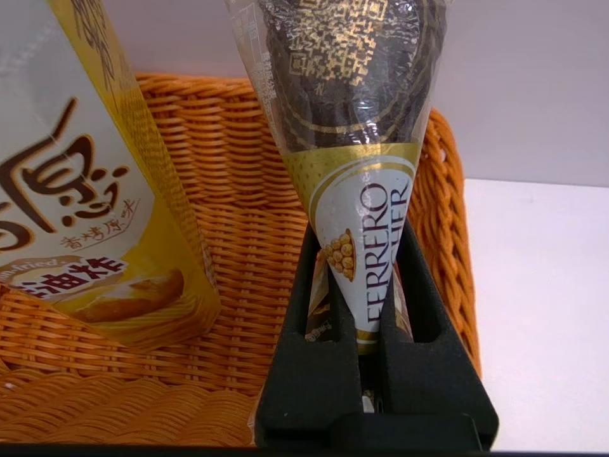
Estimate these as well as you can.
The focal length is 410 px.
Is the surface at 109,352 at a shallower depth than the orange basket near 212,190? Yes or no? yes
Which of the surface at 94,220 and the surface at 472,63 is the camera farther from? surface at 472,63
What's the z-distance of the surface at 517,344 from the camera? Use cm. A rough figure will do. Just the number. 25
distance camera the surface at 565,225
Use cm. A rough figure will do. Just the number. 29
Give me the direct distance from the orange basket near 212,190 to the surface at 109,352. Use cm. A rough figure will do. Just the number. 12
